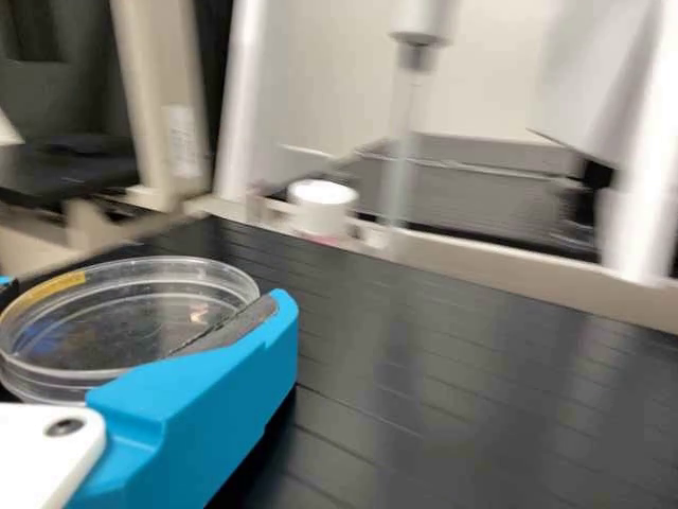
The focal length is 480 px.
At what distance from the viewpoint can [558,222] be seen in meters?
0.399

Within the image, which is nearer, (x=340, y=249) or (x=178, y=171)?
(x=340, y=249)

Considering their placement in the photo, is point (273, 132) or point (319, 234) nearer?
point (319, 234)

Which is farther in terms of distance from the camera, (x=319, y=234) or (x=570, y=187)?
(x=570, y=187)

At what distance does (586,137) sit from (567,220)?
0.227ft

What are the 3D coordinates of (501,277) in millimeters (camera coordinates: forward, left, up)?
(348, -119, -17)

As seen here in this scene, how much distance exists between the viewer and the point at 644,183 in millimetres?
253

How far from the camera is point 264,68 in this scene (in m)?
0.404

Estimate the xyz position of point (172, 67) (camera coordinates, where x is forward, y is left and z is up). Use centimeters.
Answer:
(37.9, 13.1, 14.7)

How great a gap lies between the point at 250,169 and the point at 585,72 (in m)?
0.300

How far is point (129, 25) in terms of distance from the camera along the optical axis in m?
0.347

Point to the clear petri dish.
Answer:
[118, 319]

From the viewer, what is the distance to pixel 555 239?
35.2 centimetres

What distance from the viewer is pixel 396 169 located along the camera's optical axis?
324mm

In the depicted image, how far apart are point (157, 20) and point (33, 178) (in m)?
0.186

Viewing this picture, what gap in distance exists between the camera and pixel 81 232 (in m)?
0.447

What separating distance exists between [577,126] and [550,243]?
5.60 inches

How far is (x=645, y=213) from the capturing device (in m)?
0.252
